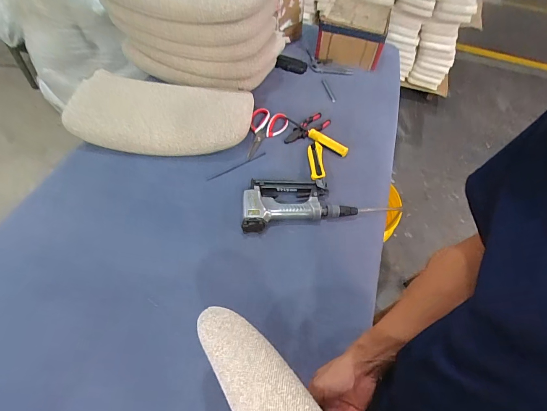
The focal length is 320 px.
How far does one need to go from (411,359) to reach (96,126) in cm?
80.9

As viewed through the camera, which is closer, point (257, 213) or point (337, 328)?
point (337, 328)

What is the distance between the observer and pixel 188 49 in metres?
0.862

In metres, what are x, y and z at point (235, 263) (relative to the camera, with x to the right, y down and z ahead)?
(-0.076, 0.116, 0.653)

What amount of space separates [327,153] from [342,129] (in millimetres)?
116

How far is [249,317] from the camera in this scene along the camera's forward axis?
59.4cm

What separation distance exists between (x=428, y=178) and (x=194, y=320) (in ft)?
5.051

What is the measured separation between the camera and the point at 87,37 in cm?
143.8

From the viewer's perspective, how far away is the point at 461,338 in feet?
0.926

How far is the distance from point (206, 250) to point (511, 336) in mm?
533

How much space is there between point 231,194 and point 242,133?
15.1cm

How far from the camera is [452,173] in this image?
180.5 centimetres

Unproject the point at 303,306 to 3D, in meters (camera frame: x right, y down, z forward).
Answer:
(0.057, 0.192, 0.612)

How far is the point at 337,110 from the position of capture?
37.44 inches

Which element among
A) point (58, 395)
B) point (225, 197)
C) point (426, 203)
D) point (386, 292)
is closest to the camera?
point (58, 395)

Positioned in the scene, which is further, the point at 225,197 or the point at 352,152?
the point at 352,152

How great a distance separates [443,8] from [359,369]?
6.014 ft

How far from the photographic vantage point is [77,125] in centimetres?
80.2

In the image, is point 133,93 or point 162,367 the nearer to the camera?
point 162,367

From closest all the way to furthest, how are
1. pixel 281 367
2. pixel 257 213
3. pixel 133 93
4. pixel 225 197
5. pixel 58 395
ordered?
pixel 281 367, pixel 58 395, pixel 257 213, pixel 225 197, pixel 133 93

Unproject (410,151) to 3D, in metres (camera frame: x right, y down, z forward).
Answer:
(0.912, -0.360, 2.083)

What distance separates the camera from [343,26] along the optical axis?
3.261 ft

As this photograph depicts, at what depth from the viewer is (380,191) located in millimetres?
838
